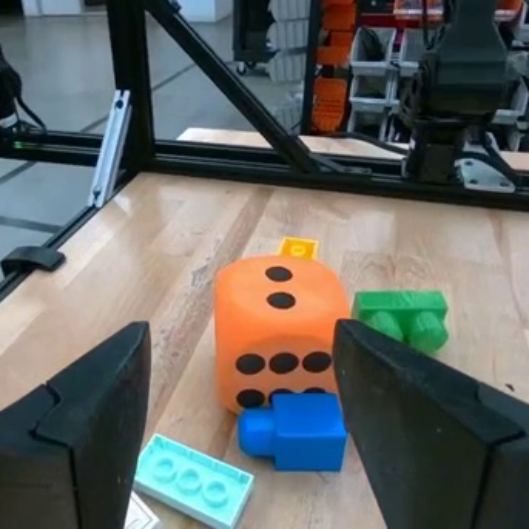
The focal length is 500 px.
> To push the green block at (403, 313) toward the blue block at (293, 434), should I put my hand on the right or left side of the green block at (403, 313), as seen from the camera?
[A] right
[B] left
[A] right
> Which side edge of the image, left or right, would the green block at (403, 313) reach if pushed sideways along the longest route out?
[A] left
[B] right
[A] left
> On which side of the blue block at (293, 434), left or right as the camera sees it, should a brace go so it doesn't tip when the gripper pushes it sideways?
[A] right
[B] left
[A] right
